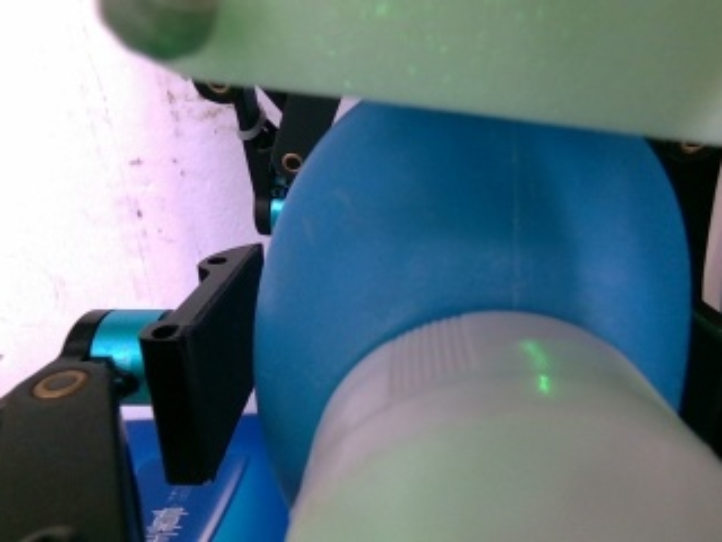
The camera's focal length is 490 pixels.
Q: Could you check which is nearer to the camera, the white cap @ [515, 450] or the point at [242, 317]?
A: white cap @ [515, 450]
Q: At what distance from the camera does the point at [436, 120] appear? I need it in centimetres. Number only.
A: 7.4
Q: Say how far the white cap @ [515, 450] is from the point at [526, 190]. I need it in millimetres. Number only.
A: 37
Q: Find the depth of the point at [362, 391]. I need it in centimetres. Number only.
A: 6.5
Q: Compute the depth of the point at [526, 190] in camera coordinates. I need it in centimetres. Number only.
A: 7.1
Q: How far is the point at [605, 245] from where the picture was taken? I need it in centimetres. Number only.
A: 7.2
